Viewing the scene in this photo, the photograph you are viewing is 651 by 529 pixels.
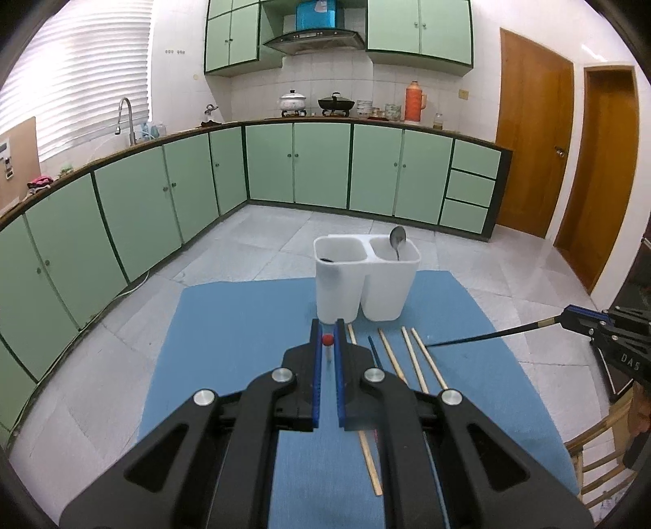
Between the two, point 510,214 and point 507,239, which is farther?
point 510,214

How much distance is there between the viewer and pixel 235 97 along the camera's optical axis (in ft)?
7.030

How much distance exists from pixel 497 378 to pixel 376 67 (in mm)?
2382

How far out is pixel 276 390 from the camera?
6.7 centimetres

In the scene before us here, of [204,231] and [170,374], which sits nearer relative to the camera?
[170,374]

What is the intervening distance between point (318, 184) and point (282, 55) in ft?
4.683

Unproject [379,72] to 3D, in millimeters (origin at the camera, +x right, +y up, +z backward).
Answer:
(458, 1719, -1687)

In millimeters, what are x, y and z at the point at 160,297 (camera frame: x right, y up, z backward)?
(-891, -164, -1122)

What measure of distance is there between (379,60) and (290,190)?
139.9 cm

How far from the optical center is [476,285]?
1284 millimetres

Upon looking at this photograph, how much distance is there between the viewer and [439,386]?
290 mm

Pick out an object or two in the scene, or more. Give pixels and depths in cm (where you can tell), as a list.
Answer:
- blue mat [244,325]: 37.9 cm
- white two-compartment holder [366,280]: 34.5 cm
- red-and-wood chopstick [326,339]
- spoon [397,240]: 36.9 cm
- wooden chair [602,447]

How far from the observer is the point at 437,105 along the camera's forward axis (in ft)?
5.593

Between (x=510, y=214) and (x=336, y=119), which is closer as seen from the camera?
(x=336, y=119)

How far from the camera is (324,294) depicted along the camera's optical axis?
13.88 inches

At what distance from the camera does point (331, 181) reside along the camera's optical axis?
187.2 cm

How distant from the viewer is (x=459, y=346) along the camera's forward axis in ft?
1.136

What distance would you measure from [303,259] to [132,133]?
1520 millimetres
